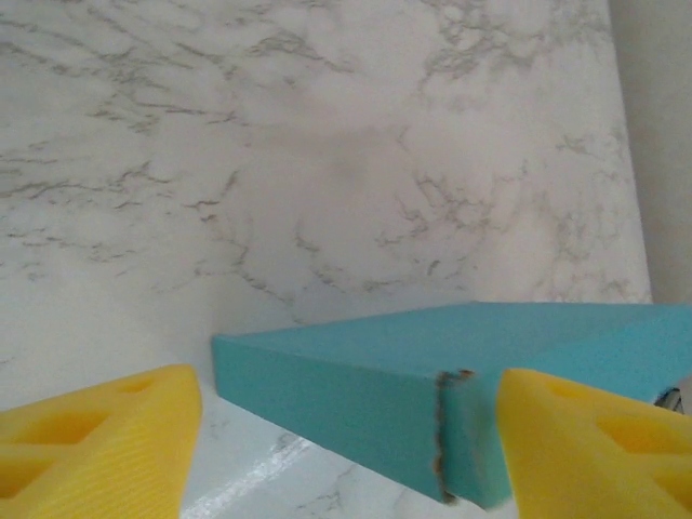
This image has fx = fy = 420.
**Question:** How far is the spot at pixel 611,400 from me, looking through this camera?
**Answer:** Depth: 74 millimetres.

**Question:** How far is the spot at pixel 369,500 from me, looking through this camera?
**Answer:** Depth: 244 millimetres.

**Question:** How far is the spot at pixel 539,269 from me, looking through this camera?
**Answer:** Depth: 377 millimetres.

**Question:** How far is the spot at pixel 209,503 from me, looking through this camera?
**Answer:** Depth: 187 millimetres.

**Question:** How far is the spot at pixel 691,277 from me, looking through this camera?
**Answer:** Depth: 563 millimetres.

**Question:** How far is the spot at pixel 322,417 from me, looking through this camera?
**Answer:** Depth: 125 millimetres.

